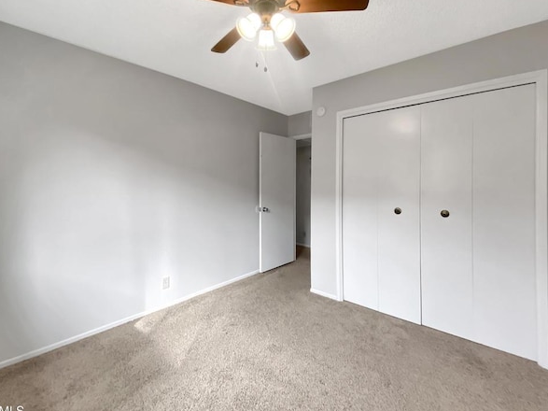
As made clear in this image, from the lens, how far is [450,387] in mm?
1468

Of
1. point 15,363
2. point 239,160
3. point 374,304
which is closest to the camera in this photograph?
point 15,363

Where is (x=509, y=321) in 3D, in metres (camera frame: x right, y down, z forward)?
(1.72, 0.85, 1.76)

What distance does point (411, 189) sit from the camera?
7.08 feet

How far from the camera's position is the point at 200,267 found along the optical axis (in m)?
2.75

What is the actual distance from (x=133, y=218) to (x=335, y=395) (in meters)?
2.09

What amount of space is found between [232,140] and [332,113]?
123 cm

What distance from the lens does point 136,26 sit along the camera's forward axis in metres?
1.74

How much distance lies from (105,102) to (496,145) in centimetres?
308

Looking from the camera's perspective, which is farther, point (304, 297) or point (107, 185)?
point (304, 297)

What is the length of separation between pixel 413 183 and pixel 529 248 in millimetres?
880

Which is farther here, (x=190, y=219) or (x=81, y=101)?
(x=190, y=219)

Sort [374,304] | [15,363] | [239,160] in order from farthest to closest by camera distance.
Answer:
[239,160] → [374,304] → [15,363]

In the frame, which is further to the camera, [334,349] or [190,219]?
[190,219]

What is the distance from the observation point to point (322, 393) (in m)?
1.43

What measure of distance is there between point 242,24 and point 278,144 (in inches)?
87.5

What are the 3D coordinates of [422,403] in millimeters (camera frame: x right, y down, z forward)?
(841, 1118, 1363)

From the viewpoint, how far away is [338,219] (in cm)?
257

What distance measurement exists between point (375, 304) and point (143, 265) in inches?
89.3

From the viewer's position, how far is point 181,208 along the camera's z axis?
2.58 m

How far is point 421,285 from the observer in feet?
6.97

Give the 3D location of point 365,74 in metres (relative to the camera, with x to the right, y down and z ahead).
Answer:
(0.89, -1.27, 2.38)

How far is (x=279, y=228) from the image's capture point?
3627mm
